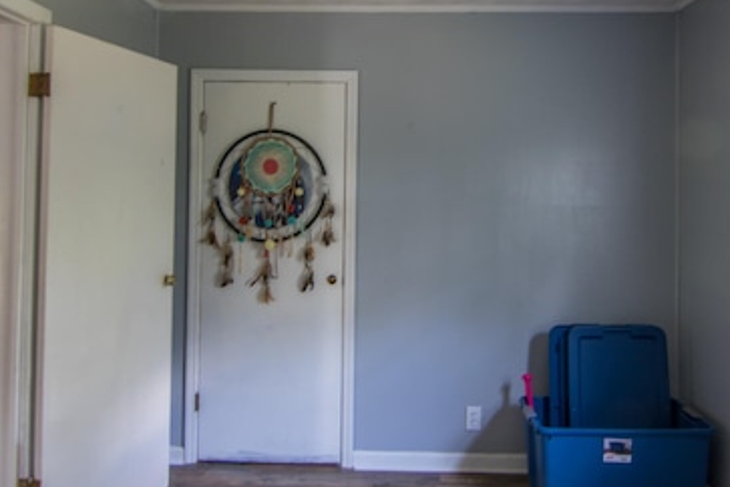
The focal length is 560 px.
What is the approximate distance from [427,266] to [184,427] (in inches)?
59.1

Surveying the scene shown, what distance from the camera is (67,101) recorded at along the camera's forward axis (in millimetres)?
2049

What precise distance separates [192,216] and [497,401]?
6.00 ft

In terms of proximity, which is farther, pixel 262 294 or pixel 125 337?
pixel 262 294

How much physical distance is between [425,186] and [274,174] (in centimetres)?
78

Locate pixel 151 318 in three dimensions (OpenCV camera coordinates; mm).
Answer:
(-926, 315, 2564)

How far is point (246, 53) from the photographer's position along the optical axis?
286 centimetres

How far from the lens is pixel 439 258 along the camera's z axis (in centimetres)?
286

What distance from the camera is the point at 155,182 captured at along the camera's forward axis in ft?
8.27

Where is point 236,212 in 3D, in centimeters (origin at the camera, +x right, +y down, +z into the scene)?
(-65, -17, 291)

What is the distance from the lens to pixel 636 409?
262 cm

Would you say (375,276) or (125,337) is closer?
(125,337)

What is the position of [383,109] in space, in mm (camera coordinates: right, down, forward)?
(99, -698, 2810)

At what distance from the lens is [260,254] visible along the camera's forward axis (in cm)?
293

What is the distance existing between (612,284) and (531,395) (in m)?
0.68

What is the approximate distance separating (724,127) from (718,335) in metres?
0.90

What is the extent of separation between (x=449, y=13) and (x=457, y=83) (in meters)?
0.37

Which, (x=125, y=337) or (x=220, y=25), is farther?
(x=220, y=25)

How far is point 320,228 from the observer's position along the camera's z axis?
2885 millimetres

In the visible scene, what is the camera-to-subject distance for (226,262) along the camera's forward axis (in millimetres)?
2950

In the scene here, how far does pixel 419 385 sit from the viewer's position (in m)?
2.92
